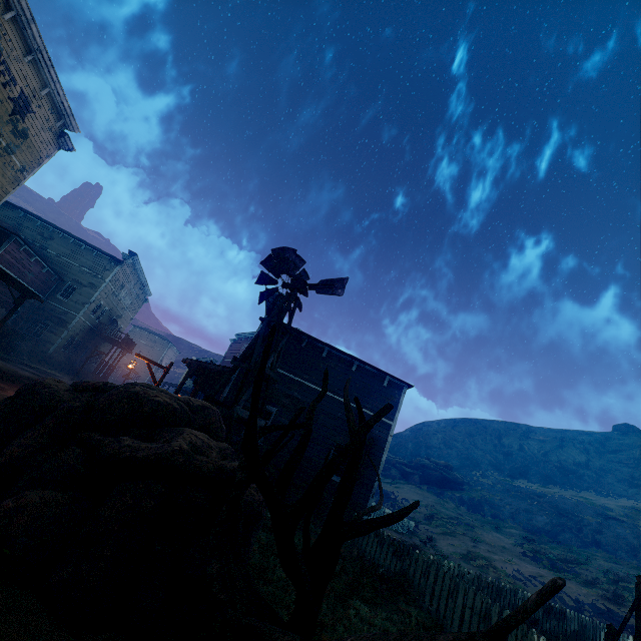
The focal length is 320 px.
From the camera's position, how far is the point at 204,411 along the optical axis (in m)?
5.27

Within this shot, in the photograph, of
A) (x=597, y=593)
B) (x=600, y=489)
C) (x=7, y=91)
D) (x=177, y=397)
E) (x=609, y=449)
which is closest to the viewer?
(x=177, y=397)

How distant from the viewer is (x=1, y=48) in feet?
42.7

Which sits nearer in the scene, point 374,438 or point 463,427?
point 374,438

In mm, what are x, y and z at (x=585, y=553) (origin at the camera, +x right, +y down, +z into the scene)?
(26282, 23102, 31797)

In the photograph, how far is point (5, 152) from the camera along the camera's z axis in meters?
15.5

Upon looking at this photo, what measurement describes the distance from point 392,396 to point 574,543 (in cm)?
3657

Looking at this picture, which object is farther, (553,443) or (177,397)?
(553,443)

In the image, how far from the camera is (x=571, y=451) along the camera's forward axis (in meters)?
58.5

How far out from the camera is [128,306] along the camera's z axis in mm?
39219

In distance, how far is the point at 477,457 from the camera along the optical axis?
60.9 metres

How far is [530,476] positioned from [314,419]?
57841 millimetres

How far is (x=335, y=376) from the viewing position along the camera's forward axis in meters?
15.8

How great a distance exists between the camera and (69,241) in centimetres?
3009

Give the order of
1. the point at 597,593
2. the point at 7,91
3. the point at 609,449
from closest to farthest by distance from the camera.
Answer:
the point at 7,91 → the point at 597,593 → the point at 609,449

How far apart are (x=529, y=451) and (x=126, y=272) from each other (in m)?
72.6

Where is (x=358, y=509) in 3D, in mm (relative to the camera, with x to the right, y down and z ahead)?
(1633, 8210, 13938)

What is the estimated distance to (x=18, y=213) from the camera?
2917 cm

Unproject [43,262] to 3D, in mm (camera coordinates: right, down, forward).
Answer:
(-21885, -4551, 25328)

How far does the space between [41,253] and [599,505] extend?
69.0 m

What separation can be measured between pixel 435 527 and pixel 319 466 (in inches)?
930

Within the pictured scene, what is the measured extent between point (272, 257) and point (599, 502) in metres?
56.4

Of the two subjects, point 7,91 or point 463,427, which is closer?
point 7,91
